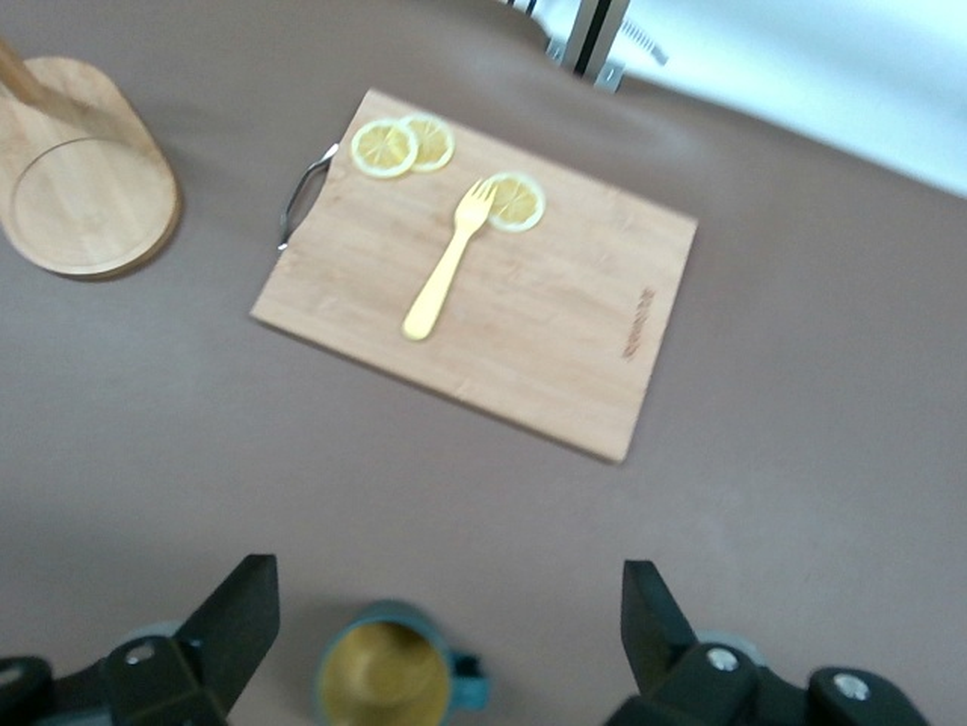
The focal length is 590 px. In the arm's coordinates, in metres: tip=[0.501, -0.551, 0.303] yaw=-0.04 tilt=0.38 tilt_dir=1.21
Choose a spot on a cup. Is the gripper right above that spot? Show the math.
Cup: at (386, 672)
Where the gripper would land: (428, 556)
Gap right in the image ≈ -0.031 m
Gap up in the image ≈ -0.080 m
Image right, in the arm's axes = (cos(yaw), sin(yaw)) = (cos(-0.04), sin(-0.04)) = (0.999, -0.040)
Image up, in the arm's axes = (-sin(yaw), cos(yaw)) = (0.040, 0.999)
Move = gap right × image right + gap up × image up = -0.031 × (0.999, -0.040) + (-0.080) × (0.040, 0.999) = (-0.034, -0.079) m
New position = tip + move = (0.501, -0.551) + (-0.034, -0.079) = (0.467, -0.630) m
Length of the move = √((-0.034)² + (-0.079)²) = 0.086 m
Lined up (within 0.02 m)? 0.086 ≥ 0.02, so no
